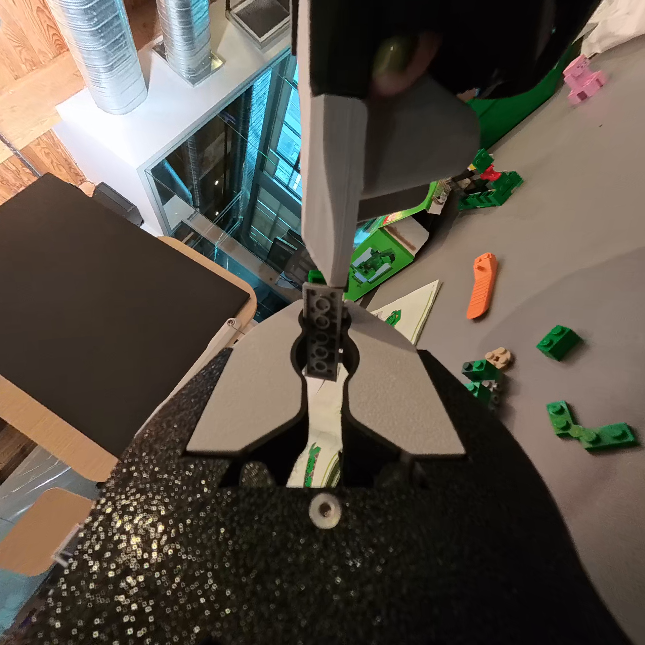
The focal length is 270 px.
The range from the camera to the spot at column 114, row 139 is 93 inches.
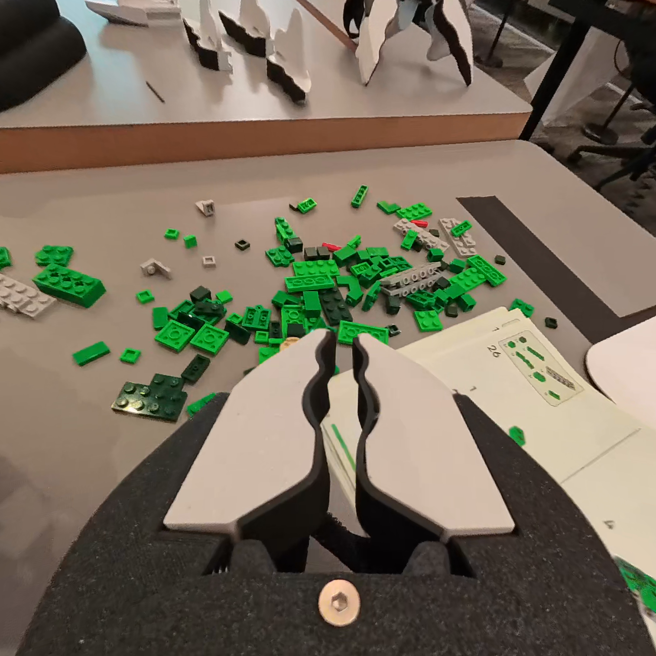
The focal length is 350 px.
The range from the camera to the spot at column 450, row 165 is 15 inches.
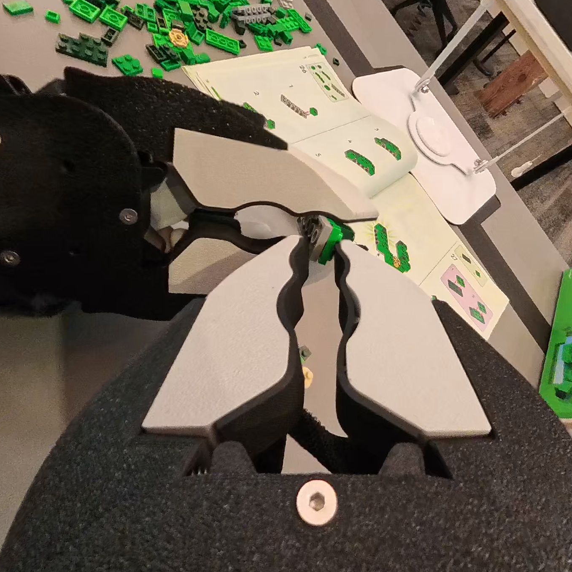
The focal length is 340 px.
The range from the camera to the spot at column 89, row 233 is 5 inches.
